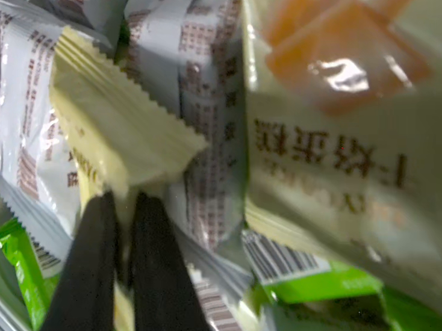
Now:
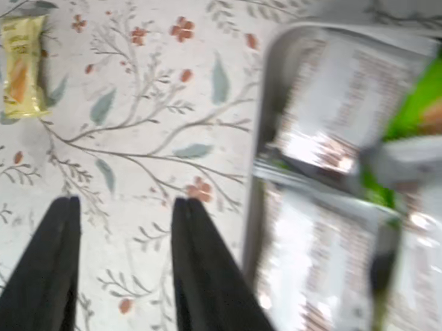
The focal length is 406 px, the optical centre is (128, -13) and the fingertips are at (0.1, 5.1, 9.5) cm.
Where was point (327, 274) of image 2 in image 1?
[34, 117]
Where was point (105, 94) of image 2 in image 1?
out of view
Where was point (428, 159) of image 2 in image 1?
out of view
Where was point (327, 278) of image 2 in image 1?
[34, 120]
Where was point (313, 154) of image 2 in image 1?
out of view
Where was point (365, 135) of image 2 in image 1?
out of view
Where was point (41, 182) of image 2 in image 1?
out of view
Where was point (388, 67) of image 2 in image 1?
out of view
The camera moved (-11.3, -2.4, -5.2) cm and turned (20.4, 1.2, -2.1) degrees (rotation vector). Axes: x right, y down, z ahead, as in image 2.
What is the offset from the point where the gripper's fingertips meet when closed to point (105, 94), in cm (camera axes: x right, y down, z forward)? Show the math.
Match in image 1: out of view, so can't triangulate
Depth: about 31.1 cm
Right of the camera: about -1.8 cm
Down from the camera: about 7.7 cm
Offset = (right, down, depth) - fingertips = (-1.8, 7.7, 31.1) - (0.1, 5.1, 9.5) = (-1.9, 2.6, 21.6) cm
Is that point where the fingertips would close? no
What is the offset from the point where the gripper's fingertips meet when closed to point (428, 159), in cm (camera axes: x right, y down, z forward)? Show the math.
Match in image 1: out of view, so can't triangulate
Depth: about 16.0 cm
Right of the camera: about 11.9 cm
Down from the camera: about 6.4 cm
Offset = (right, down, depth) - fingertips = (11.9, 6.4, 16.0) - (0.1, 5.1, 9.5) = (11.8, 1.3, 6.5) cm
Is that point where the fingertips would close? no
